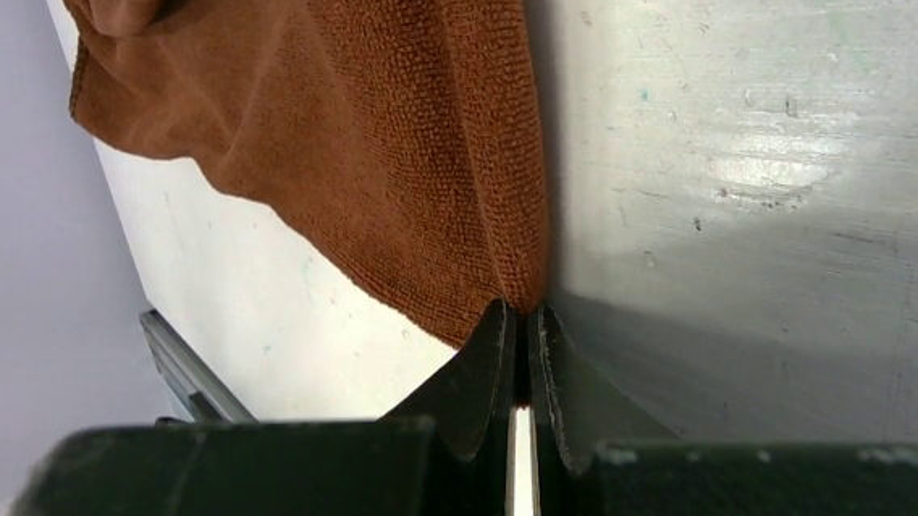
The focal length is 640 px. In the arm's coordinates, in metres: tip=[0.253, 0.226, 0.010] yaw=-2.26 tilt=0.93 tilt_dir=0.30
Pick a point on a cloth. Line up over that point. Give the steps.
Cloth: at (325, 54)
Going straight down, the gripper lands at: (540, 308)
Gap right in the image: about -0.058 m
Gap up in the image: about 0.055 m
Image right, in the arm's axes = (cos(yaw), sin(yaw)) = (cos(-2.26), sin(-2.26)) = (-0.636, -0.772)
Image up, in the arm's axes = (-sin(yaw), cos(yaw)) = (0.772, -0.636)
Move = gap right * image right + gap up * image up = -0.058 * (-0.636, -0.772) + 0.055 * (0.772, -0.636) = (0.079, 0.010) m
Goal = tip + move = (0.253, 0.226) + (0.079, 0.010) = (0.332, 0.236) m
Distance to move = sqrt(0.079^2 + 0.010^2) = 0.080 m
Lined up already (within 0.02 m)? 0.080 >= 0.02, so no
